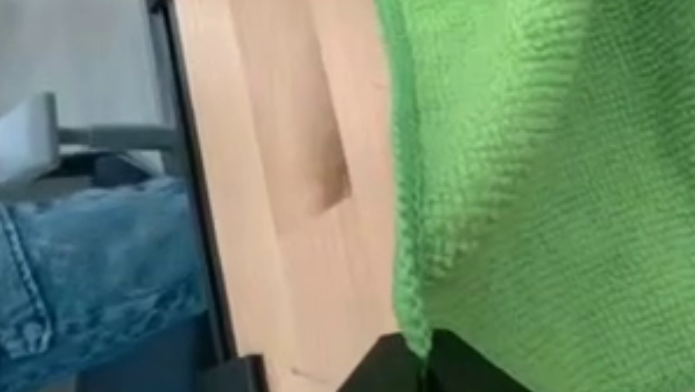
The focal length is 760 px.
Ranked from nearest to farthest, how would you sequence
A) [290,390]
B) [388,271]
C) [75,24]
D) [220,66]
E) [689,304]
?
1. [689,304]
2. [388,271]
3. [290,390]
4. [220,66]
5. [75,24]

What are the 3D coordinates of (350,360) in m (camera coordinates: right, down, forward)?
(0.001, 0.052, 0.238)

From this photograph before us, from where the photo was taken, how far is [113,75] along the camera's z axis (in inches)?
100.30

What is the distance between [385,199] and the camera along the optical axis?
0.736ft

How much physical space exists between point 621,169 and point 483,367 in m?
0.067

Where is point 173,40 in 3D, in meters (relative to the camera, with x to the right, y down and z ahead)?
(-0.078, -0.069, 0.342)

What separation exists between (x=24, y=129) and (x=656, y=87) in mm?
1001

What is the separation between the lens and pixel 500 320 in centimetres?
13.6

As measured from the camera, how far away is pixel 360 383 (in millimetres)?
85

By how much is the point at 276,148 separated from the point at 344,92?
43mm

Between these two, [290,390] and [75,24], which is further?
[75,24]

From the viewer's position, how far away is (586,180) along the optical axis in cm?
14.2

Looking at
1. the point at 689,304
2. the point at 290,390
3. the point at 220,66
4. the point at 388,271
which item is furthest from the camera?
the point at 220,66

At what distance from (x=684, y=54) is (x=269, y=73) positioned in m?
0.165

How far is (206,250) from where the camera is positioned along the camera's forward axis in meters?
0.318

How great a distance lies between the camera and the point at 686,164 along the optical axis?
13.8 centimetres

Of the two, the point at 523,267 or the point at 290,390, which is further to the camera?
the point at 290,390

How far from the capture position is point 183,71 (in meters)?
0.332

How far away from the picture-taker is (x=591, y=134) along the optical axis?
0.143m

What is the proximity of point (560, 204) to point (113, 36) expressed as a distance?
261.5 centimetres

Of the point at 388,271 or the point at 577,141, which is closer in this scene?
the point at 577,141

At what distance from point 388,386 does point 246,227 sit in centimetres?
21.1

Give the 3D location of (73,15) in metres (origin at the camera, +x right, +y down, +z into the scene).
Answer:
(-1.033, -0.679, 2.857)
